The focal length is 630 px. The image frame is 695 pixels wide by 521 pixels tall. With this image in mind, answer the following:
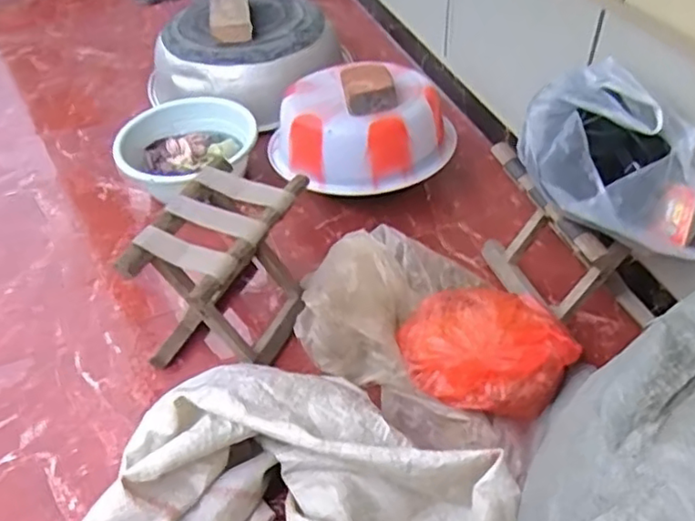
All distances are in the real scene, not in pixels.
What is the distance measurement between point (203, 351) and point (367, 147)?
0.52 metres

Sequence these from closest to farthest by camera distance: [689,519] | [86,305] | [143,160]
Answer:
[689,519], [86,305], [143,160]

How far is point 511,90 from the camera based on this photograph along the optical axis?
6.620 ft

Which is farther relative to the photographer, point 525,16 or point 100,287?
point 525,16

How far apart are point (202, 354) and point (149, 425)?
276 mm

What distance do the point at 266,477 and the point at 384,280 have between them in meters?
0.42

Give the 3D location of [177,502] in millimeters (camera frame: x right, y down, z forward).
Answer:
(-231, 328, 860)

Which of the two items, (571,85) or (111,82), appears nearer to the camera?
(571,85)

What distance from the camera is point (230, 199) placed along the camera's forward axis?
1.13 meters

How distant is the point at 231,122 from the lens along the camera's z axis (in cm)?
155.6

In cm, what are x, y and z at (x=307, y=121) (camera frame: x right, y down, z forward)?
(-8.8, -30.4, 138.7)

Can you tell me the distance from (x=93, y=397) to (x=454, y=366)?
0.66 m

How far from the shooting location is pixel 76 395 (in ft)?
3.82

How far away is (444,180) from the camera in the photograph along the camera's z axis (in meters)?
1.57

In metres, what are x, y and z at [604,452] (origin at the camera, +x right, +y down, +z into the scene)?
(0.176, 0.131, 0.434)

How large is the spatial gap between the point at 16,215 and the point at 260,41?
75.7cm

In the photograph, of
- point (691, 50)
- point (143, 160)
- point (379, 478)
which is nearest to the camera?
point (379, 478)

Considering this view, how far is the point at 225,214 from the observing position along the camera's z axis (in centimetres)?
108.2

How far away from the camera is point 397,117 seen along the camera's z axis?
4.295 ft

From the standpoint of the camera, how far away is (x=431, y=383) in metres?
1.08

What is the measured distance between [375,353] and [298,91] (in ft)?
2.20

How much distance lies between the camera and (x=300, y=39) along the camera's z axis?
68.47 inches

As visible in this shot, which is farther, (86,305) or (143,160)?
(143,160)
